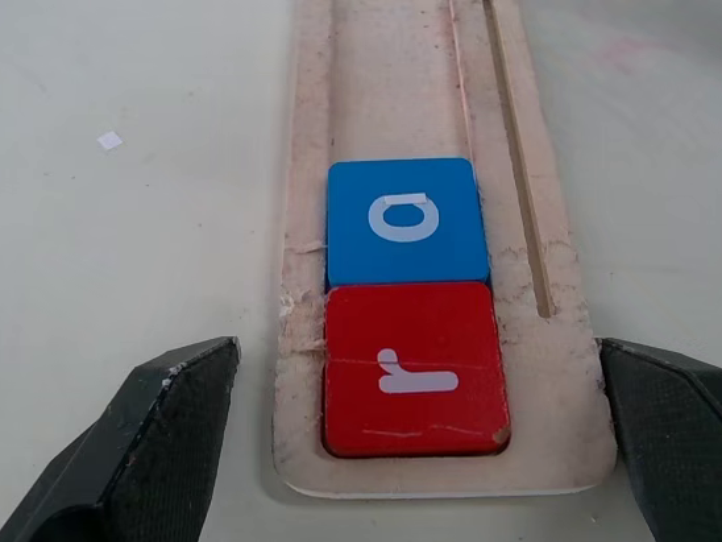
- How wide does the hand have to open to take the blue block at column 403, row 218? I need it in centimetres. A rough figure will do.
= 3
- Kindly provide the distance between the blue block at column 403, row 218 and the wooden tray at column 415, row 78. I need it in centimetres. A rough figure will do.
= 5
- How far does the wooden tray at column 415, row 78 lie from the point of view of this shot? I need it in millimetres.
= 135
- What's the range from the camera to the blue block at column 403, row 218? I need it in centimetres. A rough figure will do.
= 11
